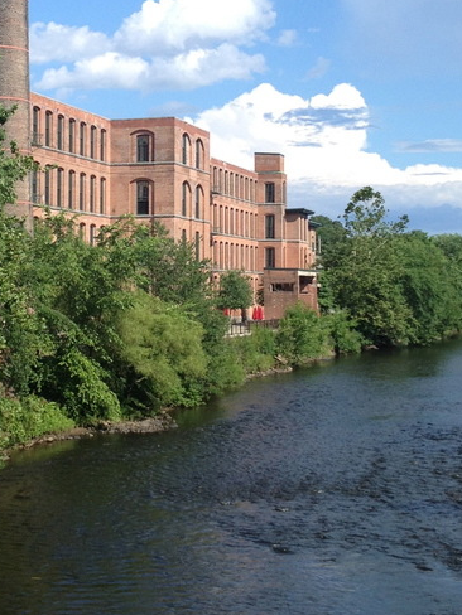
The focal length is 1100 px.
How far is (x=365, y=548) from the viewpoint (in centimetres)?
2102

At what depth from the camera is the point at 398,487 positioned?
26838mm

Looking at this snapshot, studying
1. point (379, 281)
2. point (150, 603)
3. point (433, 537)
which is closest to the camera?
point (150, 603)

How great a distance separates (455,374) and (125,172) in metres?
21.8

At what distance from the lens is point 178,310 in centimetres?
3790

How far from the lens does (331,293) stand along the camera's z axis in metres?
74.8

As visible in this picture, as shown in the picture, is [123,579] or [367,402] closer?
[123,579]

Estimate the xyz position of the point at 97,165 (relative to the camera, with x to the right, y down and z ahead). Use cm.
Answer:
(-748, -797, 6107)

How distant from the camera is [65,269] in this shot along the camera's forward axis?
32.8 metres

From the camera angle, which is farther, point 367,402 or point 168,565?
point 367,402

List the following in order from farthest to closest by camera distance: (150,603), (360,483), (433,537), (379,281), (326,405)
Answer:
(379,281)
(326,405)
(360,483)
(433,537)
(150,603)

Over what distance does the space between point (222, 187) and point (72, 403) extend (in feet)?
144

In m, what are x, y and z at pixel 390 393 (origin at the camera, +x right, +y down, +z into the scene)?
(6.43, 3.45, 46.13)

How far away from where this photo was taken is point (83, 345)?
33.9 meters

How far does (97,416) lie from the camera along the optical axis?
3399 cm

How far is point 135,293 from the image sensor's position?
35.3 m

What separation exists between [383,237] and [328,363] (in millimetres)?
20248

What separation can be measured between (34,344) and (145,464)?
427 centimetres

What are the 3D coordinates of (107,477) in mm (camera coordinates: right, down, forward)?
(-2992, 4084, 26904)

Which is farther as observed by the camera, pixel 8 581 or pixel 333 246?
pixel 333 246

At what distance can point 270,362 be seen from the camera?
5510 centimetres

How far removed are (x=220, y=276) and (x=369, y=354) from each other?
10.4m

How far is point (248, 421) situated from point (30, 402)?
8880 millimetres
